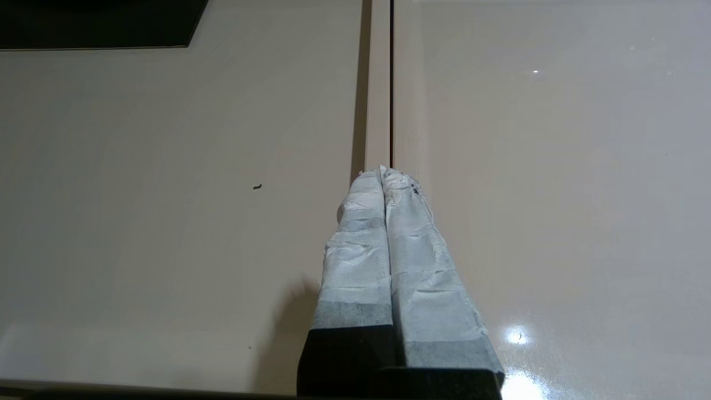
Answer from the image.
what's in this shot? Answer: A closed gripper with tape-wrapped fingers is in front of smooth pale panels split by a narrow dark gap, with a black shape in the top left corner.
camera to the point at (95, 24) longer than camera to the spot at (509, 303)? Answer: Yes.
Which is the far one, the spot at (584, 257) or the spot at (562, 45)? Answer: The spot at (562, 45).
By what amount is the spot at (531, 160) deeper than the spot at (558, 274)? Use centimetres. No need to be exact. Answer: 4 centimeters.
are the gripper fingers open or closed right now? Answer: They look closed, with the two fingers side by side and touching or nearly so.
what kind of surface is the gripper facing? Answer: smooth, pale off-white panels
